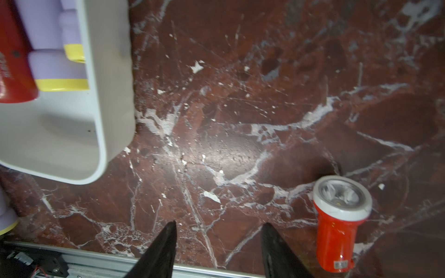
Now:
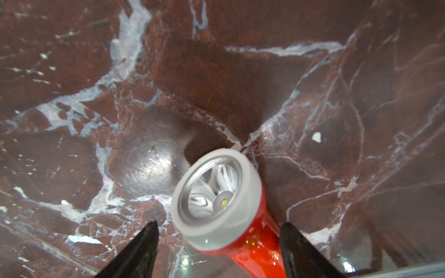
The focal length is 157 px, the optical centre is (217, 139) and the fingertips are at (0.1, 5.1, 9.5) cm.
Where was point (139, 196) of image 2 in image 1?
[265, 183]
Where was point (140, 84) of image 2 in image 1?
[308, 132]
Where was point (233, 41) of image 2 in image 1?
[362, 130]
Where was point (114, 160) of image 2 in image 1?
[267, 160]
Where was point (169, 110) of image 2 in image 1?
[314, 147]
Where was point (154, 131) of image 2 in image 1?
[299, 154]
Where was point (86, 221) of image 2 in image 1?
[223, 186]
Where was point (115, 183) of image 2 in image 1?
[258, 171]
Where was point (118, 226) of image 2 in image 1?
[239, 195]
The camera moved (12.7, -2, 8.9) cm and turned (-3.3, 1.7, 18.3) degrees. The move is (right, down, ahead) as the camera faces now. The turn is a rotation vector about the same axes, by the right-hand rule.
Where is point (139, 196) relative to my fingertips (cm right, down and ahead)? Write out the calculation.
In image 1: (265, 183)
Lens distortion: small
With the camera's turn undone = (265, 183) rotated by (3.3, -1.7, -18.3) degrees = (269, 157)
Parallax in x = 269 - 139 = 130 px
Pixels from centre = 269 - 217 = 52 px
Depth = (focal length * move right - pixels from centre * move ahead) / parallax = (157 * 12.7 - 52 * 8.9) / 130 = (1993.9 - 462.8) / 130 = 1531.1 / 130 = 11.8 cm
Right of the camera ≈ -5.8 cm
Down from the camera ≈ 4.0 cm
Offset = (right, down, depth) - fingertips = (-5.8, 4.0, 11.8) - (0.1, 5.1, 9.5) = (-5.9, -1.1, 2.3) cm
If I closed now, would that point be between the fingertips? no
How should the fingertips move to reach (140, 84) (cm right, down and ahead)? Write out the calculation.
In image 1: (308, 132)
Lens distortion: small
With the camera's turn undone = (308, 132) rotated by (3.3, -1.7, -18.3) degrees = (295, 96)
Parallax in x = 295 - 140 = 155 px
Pixels from centre = 295 - 217 = 78 px
Depth = (focal length * move right - pixels from centre * move ahead) / parallax = (157 * 12.7 - 78 * 8.9) / 155 = (1993.9 - 694.2) / 155 = 1299.7 / 155 = 8.4 cm
Right of the camera = (x - centre x) * depth / focal length = (140 - 217) * 8.4 / 157 = -4.1 cm
Down from the camera = (y - centre y) * depth / focal length = (84 - 139) * 8.4 / 157 = -2.9 cm
Offset = (right, down, depth) - fingertips = (-4.1, -2.9, 8.4) - (0.1, 5.1, 9.5) = (-4.2, -8.0, -1.1) cm
If I closed now, would that point be between the fingertips? no
